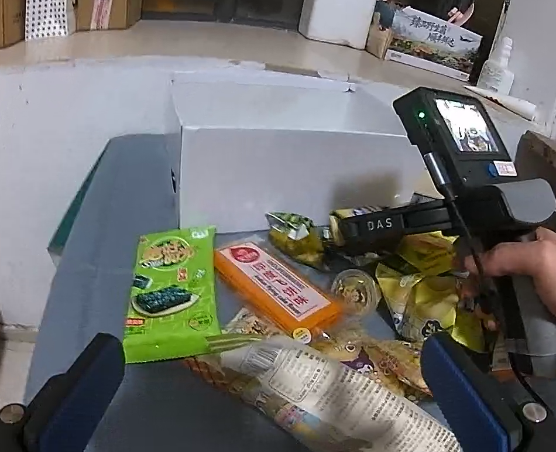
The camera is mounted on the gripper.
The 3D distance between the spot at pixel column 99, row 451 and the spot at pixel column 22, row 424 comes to 167 millimeters.
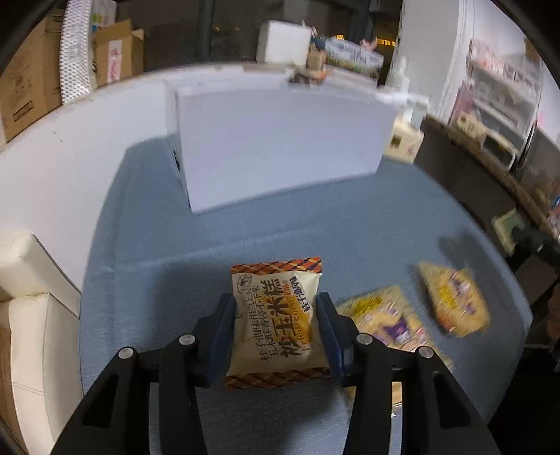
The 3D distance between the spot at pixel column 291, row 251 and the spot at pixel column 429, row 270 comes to 134 millimeters.
